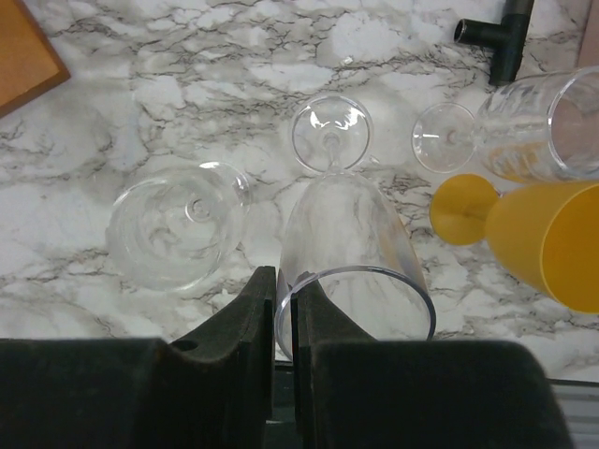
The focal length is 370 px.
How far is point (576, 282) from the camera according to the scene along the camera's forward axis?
24.4cm

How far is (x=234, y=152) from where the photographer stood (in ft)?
1.15

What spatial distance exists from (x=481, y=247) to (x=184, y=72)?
347 millimetres

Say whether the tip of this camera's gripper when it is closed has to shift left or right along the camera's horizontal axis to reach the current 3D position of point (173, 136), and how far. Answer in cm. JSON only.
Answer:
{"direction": "left", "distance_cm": 11.4}

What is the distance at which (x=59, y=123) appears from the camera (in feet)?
1.09

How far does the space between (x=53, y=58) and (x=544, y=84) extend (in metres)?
0.37

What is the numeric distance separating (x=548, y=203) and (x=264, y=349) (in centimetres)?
21.3

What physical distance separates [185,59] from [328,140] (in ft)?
0.49

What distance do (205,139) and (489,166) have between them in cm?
24.4

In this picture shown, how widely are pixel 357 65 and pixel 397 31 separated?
0.05 m

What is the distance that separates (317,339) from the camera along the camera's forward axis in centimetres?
7.6

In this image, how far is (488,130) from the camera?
0.24 meters

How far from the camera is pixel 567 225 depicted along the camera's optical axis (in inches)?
9.80

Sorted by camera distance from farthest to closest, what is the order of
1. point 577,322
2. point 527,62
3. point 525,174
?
point 577,322 > point 527,62 > point 525,174

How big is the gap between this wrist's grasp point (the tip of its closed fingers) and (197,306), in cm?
26.0

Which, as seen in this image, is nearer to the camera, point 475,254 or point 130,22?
point 130,22

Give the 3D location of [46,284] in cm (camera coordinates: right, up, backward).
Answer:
(-25.4, -5.8, -36.2)

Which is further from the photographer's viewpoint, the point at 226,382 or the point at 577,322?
the point at 577,322

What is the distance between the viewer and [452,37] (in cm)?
34.8

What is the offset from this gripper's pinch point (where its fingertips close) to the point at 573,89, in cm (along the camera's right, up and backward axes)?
(15.0, 9.3, -4.4)

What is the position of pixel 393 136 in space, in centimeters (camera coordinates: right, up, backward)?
(9.0, 8.9, -36.2)

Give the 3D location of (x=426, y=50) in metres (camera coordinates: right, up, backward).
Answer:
(0.119, 0.168, -0.348)

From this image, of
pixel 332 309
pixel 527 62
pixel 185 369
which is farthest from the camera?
pixel 527 62

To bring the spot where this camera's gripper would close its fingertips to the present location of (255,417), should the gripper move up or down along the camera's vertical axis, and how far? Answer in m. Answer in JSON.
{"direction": "down", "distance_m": 0.020}

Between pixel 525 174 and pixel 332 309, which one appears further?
pixel 525 174

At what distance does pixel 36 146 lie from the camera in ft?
1.10

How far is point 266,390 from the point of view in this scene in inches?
3.77
